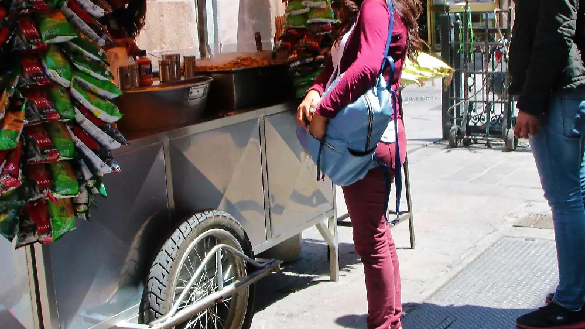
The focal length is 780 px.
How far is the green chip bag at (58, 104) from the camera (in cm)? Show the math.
Edges: (53, 85), (72, 119)
Actual size: about 14.1 cm
Apparent size = sqrt((72 - 53)^2 + (119 - 85)^2) = 39 px
Distance = focal length * actual size / apparent size = 780 * 14.1 / 39 = 282.0 cm
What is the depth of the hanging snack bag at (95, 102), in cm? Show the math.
Edges: (69, 90), (121, 116)
Actual size: about 21.6 cm
Apparent size = sqrt((121 - 69)^2 + (116 - 90)^2) = 58 px
Distance = focal length * actual size / apparent size = 780 * 21.6 / 58 = 290.5 cm
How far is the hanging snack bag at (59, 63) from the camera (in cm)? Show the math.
Edges: (45, 50), (70, 86)
Actual size: about 15.6 cm
Apparent size = sqrt((70 - 45)^2 + (86 - 50)^2) = 44 px
Distance = focal length * actual size / apparent size = 780 * 15.6 / 44 = 276.5 cm
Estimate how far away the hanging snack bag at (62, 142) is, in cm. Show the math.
Edges: (54, 121), (69, 159)
Actual size: about 14.8 cm
Apparent size = sqrt((69 - 54)^2 + (159 - 121)^2) = 41 px
Distance = focal length * actual size / apparent size = 780 * 14.8 / 41 = 281.6 cm
